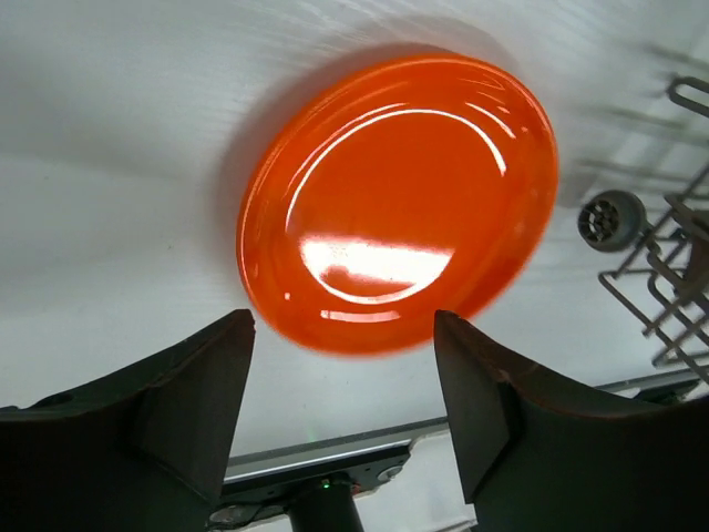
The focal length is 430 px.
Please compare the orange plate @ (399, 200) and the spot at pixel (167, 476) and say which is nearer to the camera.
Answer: The spot at pixel (167, 476)
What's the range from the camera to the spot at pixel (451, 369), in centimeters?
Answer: 12.2 centimeters
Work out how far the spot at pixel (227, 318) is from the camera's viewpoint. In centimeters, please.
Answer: 13.4 centimeters
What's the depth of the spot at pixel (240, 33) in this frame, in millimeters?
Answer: 138 millimeters
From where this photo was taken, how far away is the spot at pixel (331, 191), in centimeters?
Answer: 18.6 centimeters
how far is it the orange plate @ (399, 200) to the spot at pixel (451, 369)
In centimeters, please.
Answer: 10.2 centimeters
